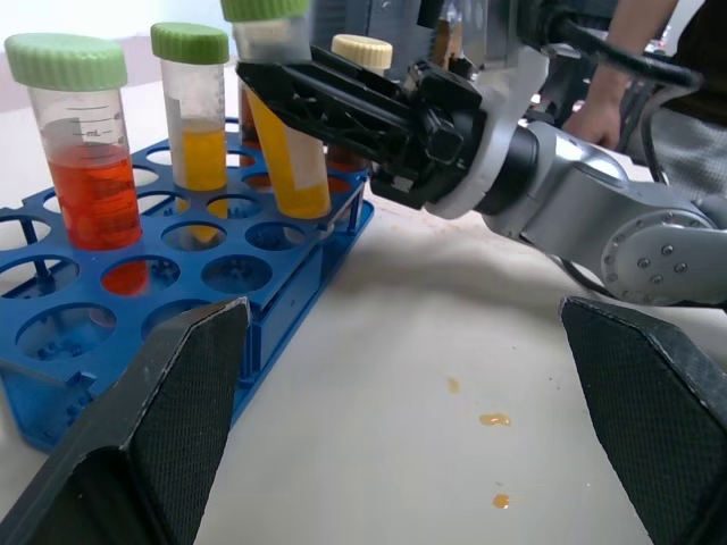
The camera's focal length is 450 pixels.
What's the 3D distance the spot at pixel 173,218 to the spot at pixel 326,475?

Approx. 13.7 centimetres.

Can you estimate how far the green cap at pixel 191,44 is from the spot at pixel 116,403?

Approx. 18.9 centimetres.

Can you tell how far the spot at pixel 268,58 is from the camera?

Approx. 17.6 centimetres.

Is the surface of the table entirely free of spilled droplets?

No, there are several small orange droplets on the table.

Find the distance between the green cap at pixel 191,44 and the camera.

Approx. 19.9 centimetres.

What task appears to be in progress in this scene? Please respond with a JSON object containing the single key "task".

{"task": "placing tubes of coloured liquid into a rack or removing them from it"}

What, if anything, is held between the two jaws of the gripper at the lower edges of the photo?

The jaws at the lower edges are open and hold nothing between them.

